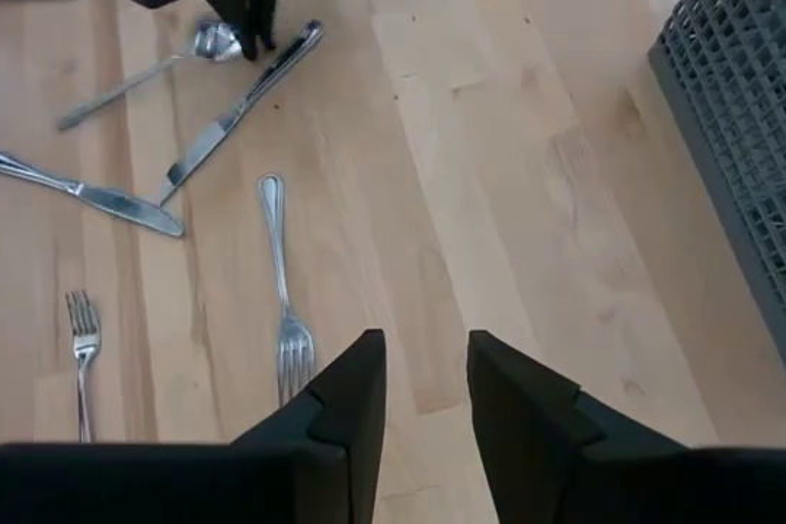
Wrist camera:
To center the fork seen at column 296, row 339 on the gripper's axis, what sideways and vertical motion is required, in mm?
Aligning the claw with the fork seen at column 296, row 339 in the gripper's own frame takes 76 millimetres to the left and 118 millimetres down.
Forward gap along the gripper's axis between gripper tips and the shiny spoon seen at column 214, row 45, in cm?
About 38.1 centimetres along the axis.
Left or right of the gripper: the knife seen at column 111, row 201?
My answer: left.
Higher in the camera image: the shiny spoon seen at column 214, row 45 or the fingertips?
In the camera image, the shiny spoon seen at column 214, row 45 appears higher than the fingertips.
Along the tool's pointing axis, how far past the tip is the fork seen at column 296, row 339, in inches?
The fork seen at column 296, row 339 is 8.3 inches ahead.
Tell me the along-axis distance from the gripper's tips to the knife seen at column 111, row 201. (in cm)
28.9 centimetres in the pointing direction.
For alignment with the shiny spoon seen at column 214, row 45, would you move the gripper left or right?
Left, I think.
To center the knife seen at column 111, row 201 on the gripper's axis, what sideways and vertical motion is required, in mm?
Shift 240 millimetres to the left and 32 millimetres down.
